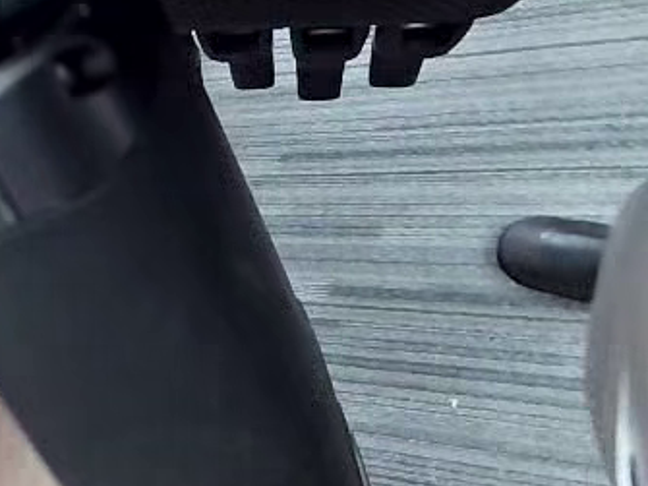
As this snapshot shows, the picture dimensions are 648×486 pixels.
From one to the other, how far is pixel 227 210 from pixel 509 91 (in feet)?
1.997

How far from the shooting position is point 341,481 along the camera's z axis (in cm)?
7.3

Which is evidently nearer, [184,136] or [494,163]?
[184,136]

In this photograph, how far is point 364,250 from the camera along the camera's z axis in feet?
2.086

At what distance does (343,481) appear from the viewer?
0.074 meters

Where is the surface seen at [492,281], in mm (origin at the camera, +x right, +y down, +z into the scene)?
(160, 36, 608)

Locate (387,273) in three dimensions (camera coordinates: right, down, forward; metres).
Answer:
(0.064, 0.031, 0.629)

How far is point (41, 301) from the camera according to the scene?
4.9 centimetres

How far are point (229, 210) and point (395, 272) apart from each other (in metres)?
0.578

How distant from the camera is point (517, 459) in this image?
595 millimetres

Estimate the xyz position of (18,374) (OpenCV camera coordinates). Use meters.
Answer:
(-0.029, 0.013, 0.053)

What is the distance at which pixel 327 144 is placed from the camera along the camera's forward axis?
0.650m

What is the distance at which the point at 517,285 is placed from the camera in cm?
60.3

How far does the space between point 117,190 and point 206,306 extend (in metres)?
0.014

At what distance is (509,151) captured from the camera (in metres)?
0.611

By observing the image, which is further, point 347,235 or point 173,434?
point 347,235

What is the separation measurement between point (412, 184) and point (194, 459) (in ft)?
1.915

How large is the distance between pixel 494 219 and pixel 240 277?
0.581 m

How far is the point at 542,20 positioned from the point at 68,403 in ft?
2.135

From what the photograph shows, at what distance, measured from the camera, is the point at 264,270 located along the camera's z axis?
6.1 centimetres

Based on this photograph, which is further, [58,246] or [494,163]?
[494,163]
